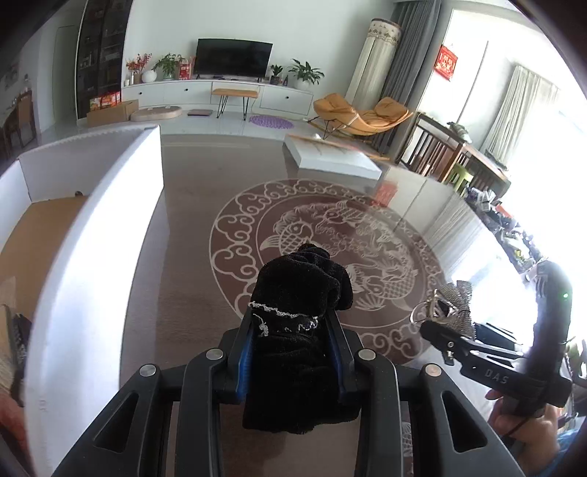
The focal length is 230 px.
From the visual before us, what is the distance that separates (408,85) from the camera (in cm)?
175.7

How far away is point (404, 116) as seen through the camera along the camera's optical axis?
5.643ft

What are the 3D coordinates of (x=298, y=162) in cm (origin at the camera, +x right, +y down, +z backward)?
(2.3, -18.6, -43.1)

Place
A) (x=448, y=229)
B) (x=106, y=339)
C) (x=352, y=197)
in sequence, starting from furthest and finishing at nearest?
(x=448, y=229), (x=352, y=197), (x=106, y=339)

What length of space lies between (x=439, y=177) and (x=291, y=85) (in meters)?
2.11

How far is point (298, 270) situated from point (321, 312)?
0.080ft

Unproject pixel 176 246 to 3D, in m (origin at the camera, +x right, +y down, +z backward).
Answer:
(-0.125, -0.008, -0.234)

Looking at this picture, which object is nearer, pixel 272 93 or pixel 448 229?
pixel 448 229

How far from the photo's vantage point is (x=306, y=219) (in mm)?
317

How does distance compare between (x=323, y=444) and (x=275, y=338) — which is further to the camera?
(x=323, y=444)

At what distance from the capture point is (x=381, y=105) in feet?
6.51

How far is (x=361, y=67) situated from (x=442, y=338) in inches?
121.85

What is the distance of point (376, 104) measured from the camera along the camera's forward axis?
88.16 inches

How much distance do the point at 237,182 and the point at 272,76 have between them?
9.308 feet

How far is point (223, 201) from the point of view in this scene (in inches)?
11.97

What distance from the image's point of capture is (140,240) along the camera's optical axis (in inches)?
8.51

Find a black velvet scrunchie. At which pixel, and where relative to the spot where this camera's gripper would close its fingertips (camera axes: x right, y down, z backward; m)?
[301,294], offset (0.008, -0.014, 0.016)

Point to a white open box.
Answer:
(92, 228)

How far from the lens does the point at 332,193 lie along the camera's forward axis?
0.39 m

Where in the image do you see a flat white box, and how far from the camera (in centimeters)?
(330, 158), 44.7 centimeters
